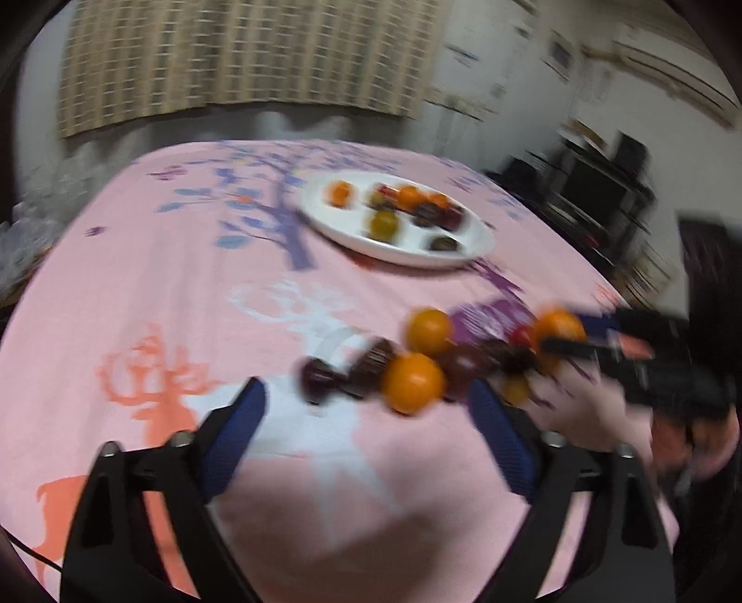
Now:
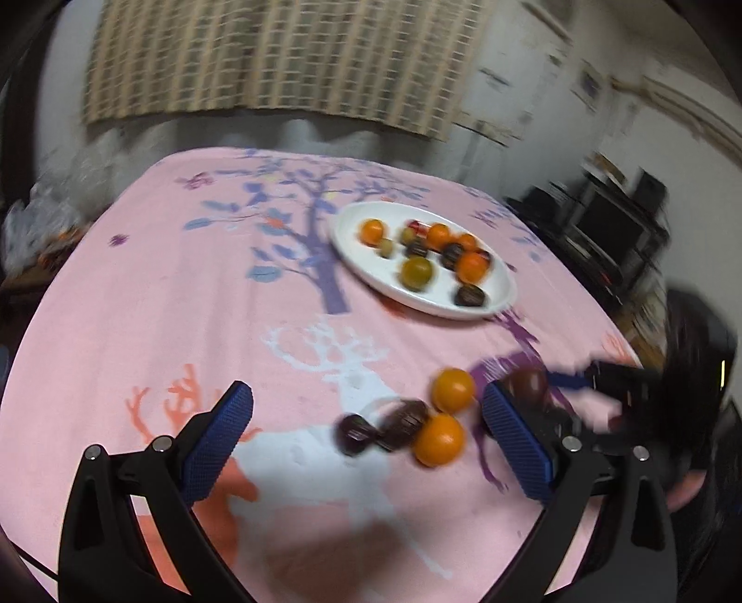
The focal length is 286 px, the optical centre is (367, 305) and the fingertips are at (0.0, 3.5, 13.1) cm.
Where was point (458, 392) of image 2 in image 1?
[430, 330]
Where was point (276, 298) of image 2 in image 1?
[242, 262]
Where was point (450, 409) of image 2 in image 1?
[423, 349]
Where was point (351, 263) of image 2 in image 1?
[316, 223]
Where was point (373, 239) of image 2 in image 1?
[338, 199]
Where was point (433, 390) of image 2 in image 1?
[404, 332]
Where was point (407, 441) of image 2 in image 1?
[376, 384]
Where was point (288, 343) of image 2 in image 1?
[253, 299]
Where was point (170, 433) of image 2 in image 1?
[131, 387]
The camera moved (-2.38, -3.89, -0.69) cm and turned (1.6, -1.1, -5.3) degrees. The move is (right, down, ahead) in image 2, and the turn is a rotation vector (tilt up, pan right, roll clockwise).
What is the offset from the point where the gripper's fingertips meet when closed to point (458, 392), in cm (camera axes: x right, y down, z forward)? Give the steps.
Match in image 1: (430, 330)
Lens distortion: too large to triangulate
Estimated depth ~ 20.7 cm
Right of the camera ~ 7.1 cm
Down from the camera ~ 6.8 cm
Offset = (right, down, depth) - fingertips = (7.1, 6.8, 20.7) - (0.0, 3.5, 13.1) = (7.1, 3.3, 7.6) cm
Between the fingers? no
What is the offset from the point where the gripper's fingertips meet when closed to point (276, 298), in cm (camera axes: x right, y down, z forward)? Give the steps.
Match in image 1: (242, 262)
Lens distortion: too large to triangulate
Estimated depth ~ 26.5 cm
Right of the camera ~ -8.7 cm
Down from the camera ~ -0.7 cm
Offset = (right, down, depth) - fingertips = (-8.7, -0.7, 26.5) - (0.0, 3.5, 13.1) = (-8.7, -4.2, 13.4) cm
Between the fingers? no
